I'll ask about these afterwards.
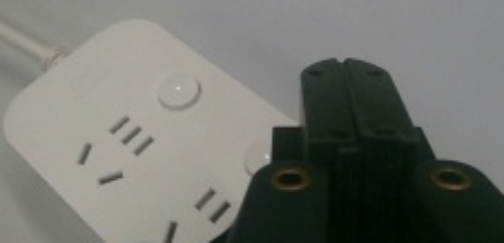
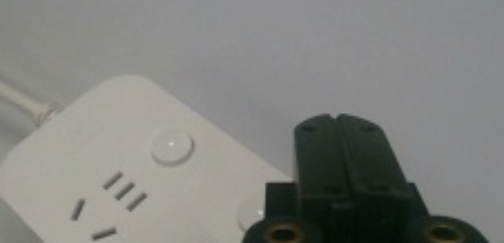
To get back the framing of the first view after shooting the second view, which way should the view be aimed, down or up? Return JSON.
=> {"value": "down"}
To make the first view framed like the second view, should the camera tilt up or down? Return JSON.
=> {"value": "up"}
